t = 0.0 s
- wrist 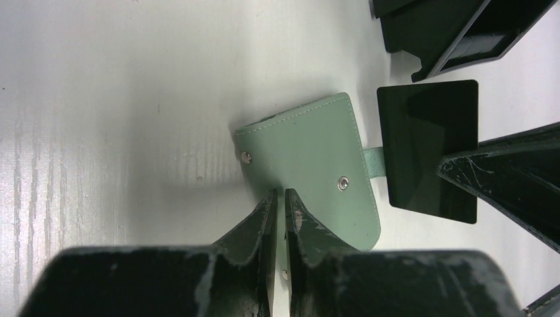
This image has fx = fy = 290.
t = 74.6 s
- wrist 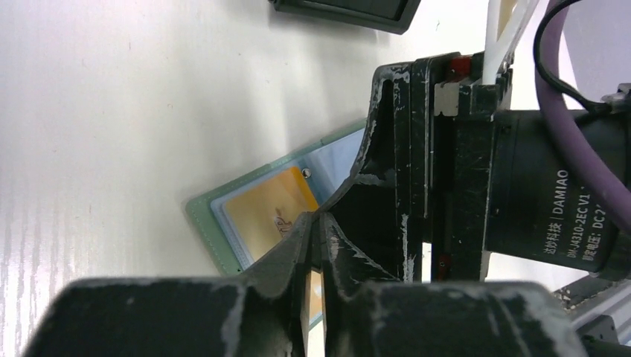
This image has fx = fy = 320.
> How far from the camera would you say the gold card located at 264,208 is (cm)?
19.1
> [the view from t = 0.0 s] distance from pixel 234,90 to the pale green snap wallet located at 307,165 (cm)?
5.7
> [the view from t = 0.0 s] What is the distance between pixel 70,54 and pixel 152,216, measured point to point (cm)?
7.6
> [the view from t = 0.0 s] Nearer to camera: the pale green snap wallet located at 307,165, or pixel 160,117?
pixel 160,117
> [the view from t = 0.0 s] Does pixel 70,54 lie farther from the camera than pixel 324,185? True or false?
False.
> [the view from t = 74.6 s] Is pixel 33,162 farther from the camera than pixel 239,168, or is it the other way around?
pixel 239,168
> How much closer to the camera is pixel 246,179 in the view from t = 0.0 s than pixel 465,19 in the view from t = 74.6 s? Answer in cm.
22.3
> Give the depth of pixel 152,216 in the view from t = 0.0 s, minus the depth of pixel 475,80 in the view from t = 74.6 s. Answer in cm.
3.7
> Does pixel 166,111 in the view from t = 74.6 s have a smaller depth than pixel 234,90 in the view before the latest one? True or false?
False.
